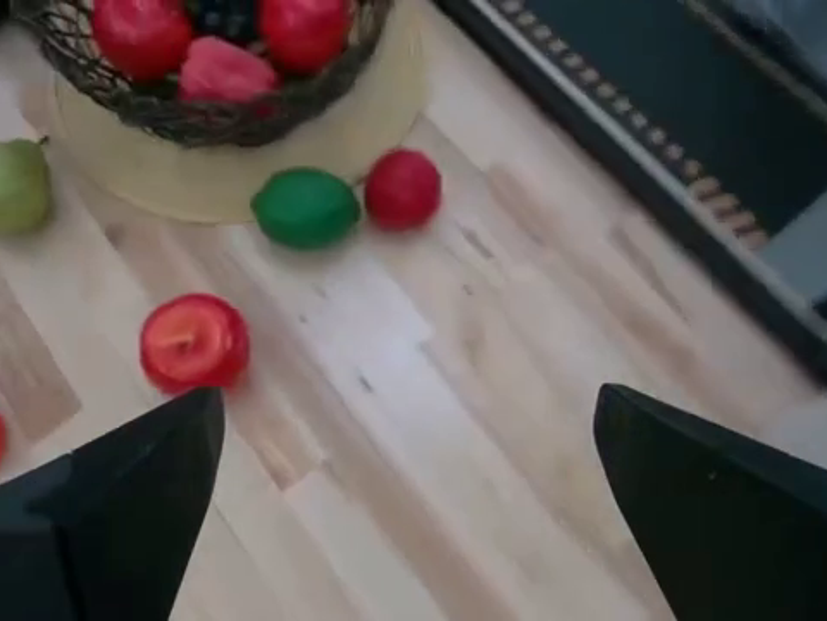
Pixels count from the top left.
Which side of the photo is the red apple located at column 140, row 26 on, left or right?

left

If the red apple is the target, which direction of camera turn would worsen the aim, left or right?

right

